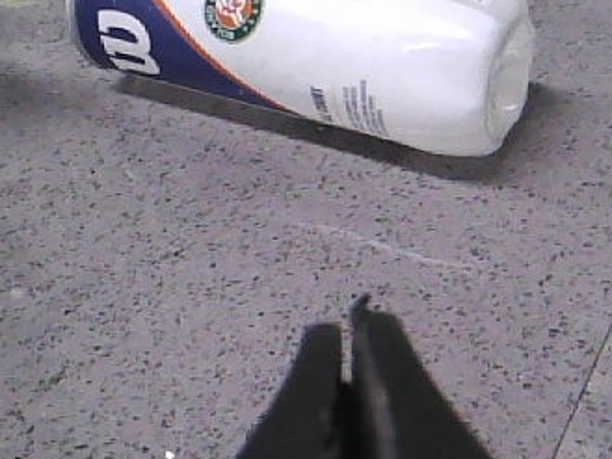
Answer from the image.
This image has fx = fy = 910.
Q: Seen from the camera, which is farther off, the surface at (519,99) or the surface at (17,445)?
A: the surface at (519,99)
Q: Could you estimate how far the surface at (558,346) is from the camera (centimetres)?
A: 31.2 cm
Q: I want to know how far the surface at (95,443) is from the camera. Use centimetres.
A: 31.2 cm
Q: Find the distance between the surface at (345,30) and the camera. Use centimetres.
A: 34.5 cm
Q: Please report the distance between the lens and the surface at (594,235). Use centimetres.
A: 34.5 cm
